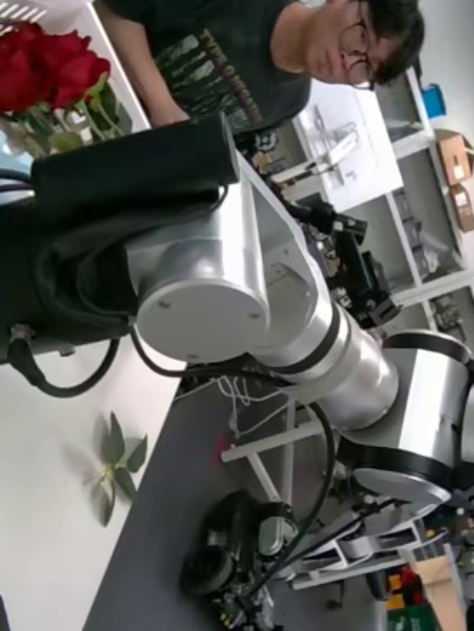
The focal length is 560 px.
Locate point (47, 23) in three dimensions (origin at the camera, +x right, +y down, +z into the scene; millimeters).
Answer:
(-233, -362, 710)

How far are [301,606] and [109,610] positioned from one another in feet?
5.992

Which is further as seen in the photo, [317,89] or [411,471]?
[317,89]

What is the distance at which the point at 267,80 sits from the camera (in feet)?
3.918

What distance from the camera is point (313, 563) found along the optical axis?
227.2cm

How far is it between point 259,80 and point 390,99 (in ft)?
14.893

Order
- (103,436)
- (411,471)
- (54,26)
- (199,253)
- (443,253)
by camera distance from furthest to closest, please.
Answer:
(443,253) → (54,26) → (103,436) → (411,471) → (199,253)

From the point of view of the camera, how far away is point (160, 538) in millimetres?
2065

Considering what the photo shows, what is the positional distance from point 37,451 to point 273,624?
6.845 ft

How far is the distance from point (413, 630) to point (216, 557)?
10.113 ft

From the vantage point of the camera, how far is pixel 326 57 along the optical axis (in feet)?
3.523

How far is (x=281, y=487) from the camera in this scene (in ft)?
10.657

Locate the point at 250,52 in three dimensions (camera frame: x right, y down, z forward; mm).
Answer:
(28, -531, 1141)

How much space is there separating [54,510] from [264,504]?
6.996ft

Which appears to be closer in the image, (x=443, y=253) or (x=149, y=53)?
(x=149, y=53)

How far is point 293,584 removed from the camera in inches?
122.55

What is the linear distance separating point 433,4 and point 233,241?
567.5 cm

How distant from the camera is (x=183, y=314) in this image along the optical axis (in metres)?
0.260

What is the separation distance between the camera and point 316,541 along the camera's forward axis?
2229 mm

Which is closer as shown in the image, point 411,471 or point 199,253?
point 199,253

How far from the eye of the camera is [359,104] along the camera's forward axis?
111.62 inches

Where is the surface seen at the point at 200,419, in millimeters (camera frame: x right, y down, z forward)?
(-178, 514, 2770)

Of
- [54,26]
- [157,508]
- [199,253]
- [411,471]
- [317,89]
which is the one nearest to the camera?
[199,253]
